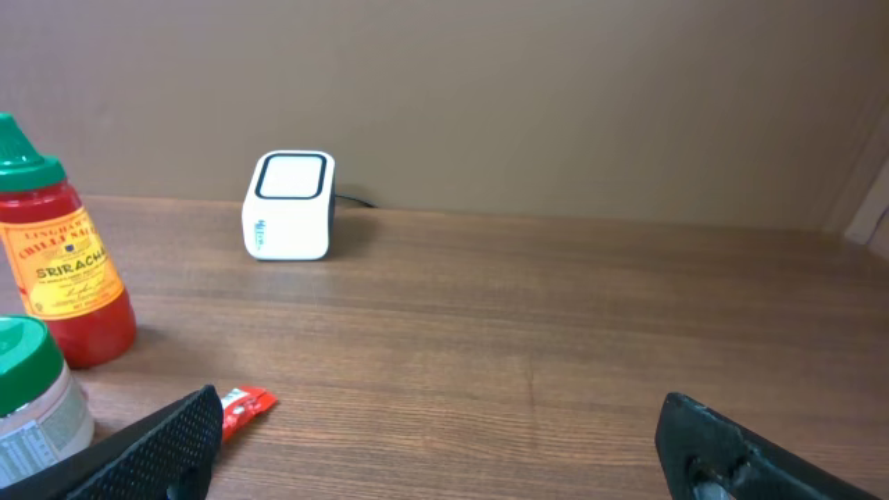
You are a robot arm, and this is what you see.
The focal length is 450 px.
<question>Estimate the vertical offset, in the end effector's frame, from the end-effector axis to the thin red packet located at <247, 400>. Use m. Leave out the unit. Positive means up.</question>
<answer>-0.151</answer>
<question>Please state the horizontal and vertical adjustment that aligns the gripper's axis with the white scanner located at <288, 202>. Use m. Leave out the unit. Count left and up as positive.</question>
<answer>+0.163, -0.082</answer>
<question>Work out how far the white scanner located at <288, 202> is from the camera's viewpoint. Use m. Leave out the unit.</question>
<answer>0.476</answer>
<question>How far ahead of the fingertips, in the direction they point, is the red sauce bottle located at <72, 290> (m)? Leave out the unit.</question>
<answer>0.196</answer>
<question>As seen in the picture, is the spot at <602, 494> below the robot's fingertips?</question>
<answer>yep</answer>
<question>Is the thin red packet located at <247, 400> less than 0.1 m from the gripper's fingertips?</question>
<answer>nope</answer>
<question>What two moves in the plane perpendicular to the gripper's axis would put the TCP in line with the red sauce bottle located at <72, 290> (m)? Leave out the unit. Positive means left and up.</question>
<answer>+0.256, -0.084</answer>
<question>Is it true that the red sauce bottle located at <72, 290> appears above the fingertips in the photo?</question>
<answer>yep</answer>
